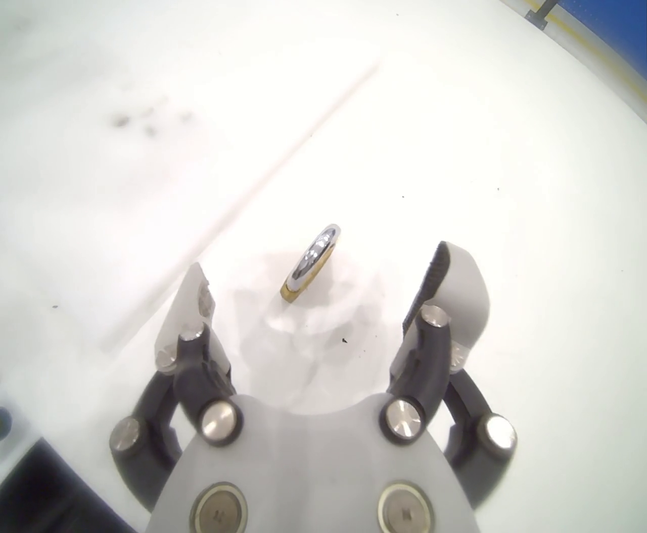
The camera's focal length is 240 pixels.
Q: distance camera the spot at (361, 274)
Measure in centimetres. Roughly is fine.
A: 17 cm.
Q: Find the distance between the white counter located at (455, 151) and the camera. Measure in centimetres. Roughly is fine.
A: 21 cm.
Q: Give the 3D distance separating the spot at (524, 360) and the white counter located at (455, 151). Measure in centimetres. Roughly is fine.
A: 18 cm.
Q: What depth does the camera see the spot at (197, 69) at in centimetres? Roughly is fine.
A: 20 cm.
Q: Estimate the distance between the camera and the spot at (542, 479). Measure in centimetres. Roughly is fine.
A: 15 cm.
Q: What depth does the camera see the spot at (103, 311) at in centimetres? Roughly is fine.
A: 15 cm.
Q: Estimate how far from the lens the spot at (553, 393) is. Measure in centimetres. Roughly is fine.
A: 17 cm.
